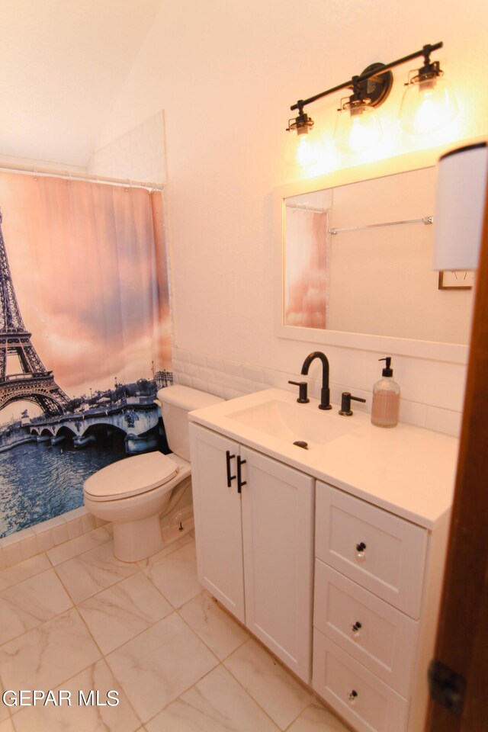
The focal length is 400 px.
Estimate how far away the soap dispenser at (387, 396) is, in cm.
133.2
